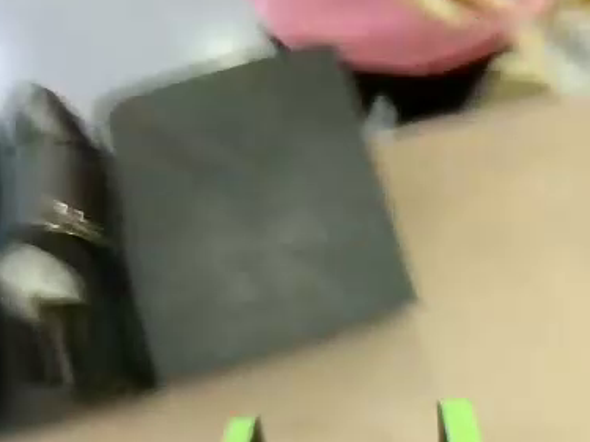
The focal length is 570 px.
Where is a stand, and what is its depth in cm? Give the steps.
Location: (250, 209)
Opposite edges: (124, 247), (376, 174)
Apparent size = √((376 - 124)² + (247 - 174)²) = 262 px
Actual size ≈ 21.1 cm
Depth = focal length × actual size / apparent size = 570 × 21.1 / 262 = 45.9 cm
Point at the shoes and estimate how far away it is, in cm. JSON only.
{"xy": [54, 241], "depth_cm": 34.2}
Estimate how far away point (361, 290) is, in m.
0.442
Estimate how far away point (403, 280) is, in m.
0.446
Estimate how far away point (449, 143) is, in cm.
57.1
